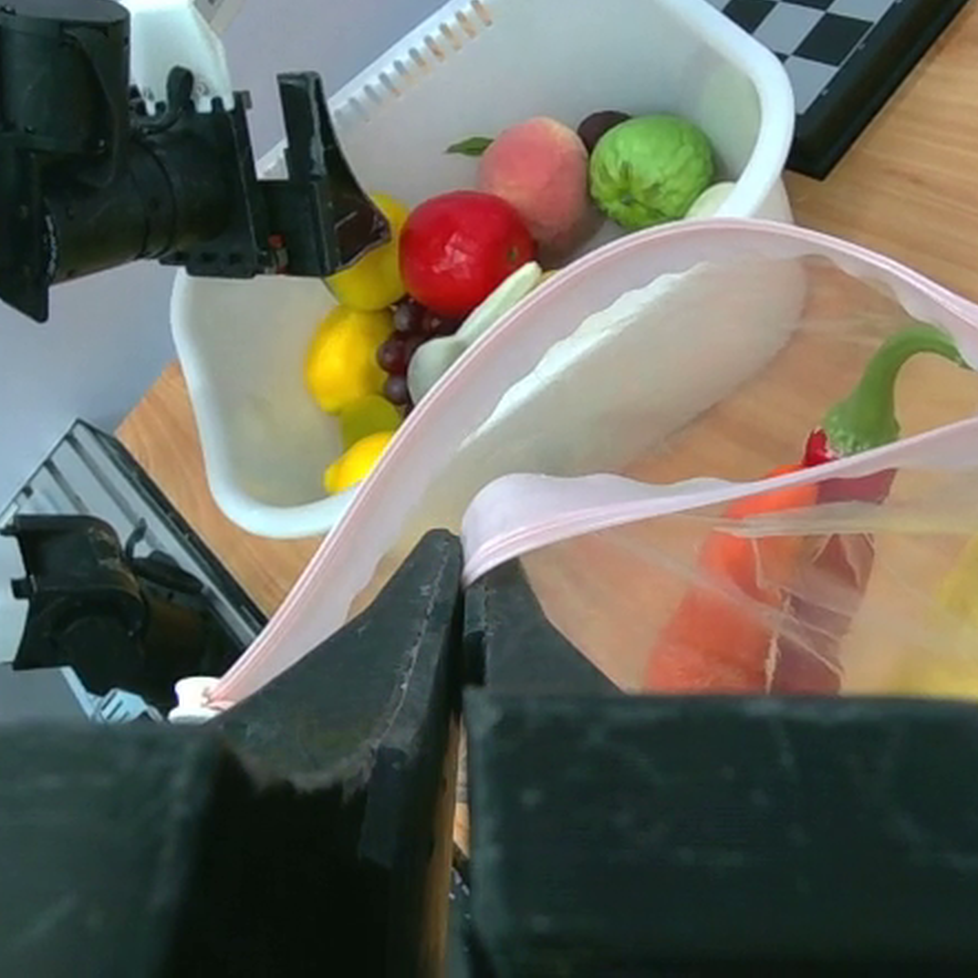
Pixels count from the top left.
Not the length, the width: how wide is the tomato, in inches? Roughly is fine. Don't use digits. Three inches
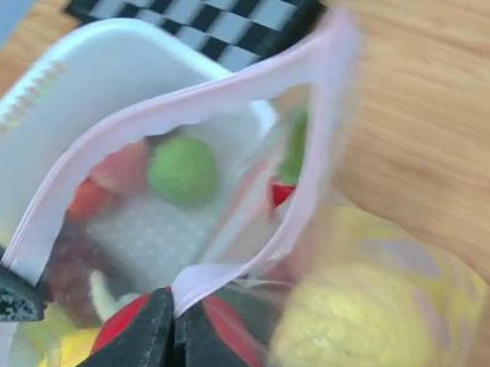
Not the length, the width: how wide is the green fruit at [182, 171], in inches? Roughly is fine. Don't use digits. Three inches
